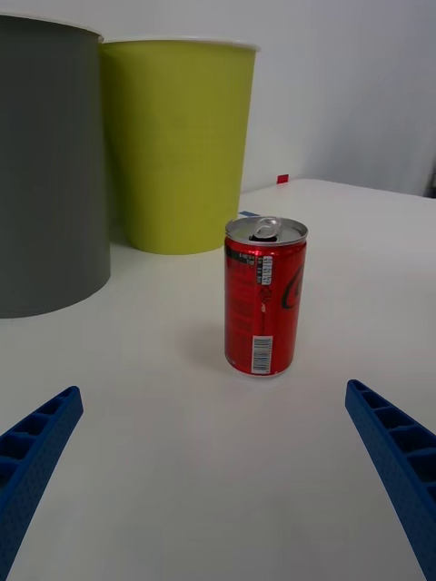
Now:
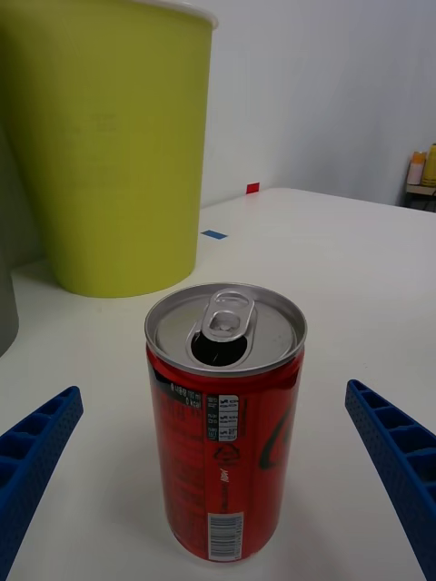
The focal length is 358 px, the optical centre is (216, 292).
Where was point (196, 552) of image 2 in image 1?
[244, 369]
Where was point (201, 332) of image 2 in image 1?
[253, 235]
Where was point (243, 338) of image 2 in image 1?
[275, 237]
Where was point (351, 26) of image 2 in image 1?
[377, 32]
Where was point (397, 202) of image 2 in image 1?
[422, 194]
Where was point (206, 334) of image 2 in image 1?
[255, 235]
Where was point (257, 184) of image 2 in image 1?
[286, 176]
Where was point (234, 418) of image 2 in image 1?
[270, 270]
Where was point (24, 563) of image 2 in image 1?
[147, 373]
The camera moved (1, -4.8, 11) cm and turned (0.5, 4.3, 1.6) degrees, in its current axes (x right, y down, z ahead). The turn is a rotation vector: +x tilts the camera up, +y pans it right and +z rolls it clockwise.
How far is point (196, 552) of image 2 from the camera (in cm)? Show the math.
Match in image 1: (244, 369)
Lens distortion: small
Without the rotation = (244, 369) rotated by (-0.5, -4.3, -1.6) degrees = (219, 372)
Shift in y = 372 - 552 = -180 px
Pixels from centre = 372 - 292 = 80 px
Depth = (focal length * move down - pixels from centre * move ahead) / shift = (358 * (-4.8) - 80 * 11) / (-180) = (-1718.4 - 880) / (-180) = -2598.4 / (-180) = 14.4 cm
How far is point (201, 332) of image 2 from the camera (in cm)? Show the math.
Match in image 1: (253, 235)
Lens distortion: small
Without the rotation = (253, 235) rotated by (-0.5, -4.3, -1.6) degrees = (224, 238)
Shift in y = 238 - 332 = -94 px
Pixels from centre = 238 - 292 = -54 px
Depth = (focal length * move down - pixels from centre * move ahead) / shift = (358 * (-4.8) - (-54) * 11) / (-94) = (-1718.4 - (-594)) / (-94) = -1124.4 / (-94) = 12.0 cm
